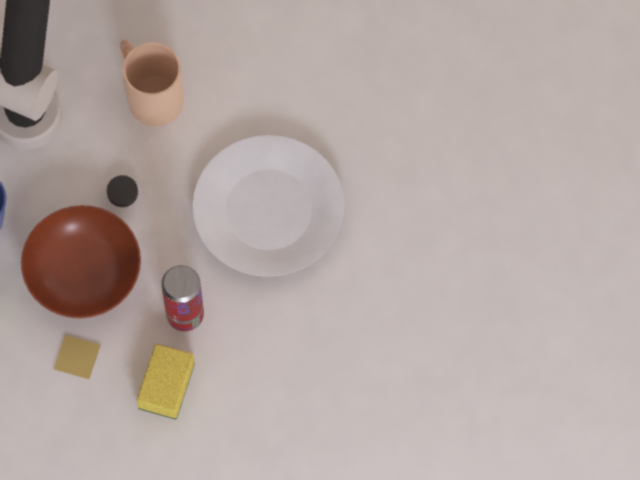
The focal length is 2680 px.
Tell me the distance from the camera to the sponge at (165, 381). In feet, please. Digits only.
12.0
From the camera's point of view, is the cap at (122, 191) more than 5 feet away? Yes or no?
yes
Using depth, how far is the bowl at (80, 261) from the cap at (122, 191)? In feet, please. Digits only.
0.4
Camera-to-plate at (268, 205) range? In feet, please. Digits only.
12.4
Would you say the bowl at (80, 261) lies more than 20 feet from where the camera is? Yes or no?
no
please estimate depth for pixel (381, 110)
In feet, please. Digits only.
12.6
